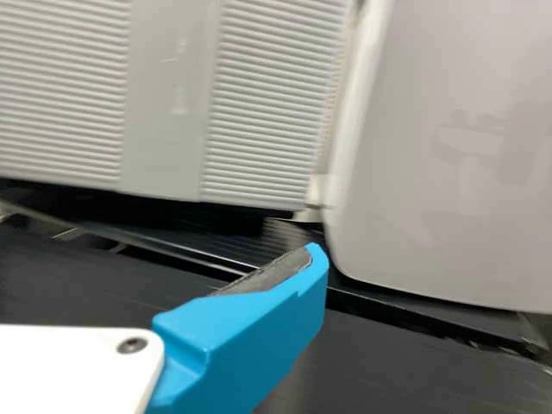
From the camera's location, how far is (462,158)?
0.878 feet

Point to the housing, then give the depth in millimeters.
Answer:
(448, 147), 266 millimeters

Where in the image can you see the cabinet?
(130,96)

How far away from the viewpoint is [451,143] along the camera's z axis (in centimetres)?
26.5
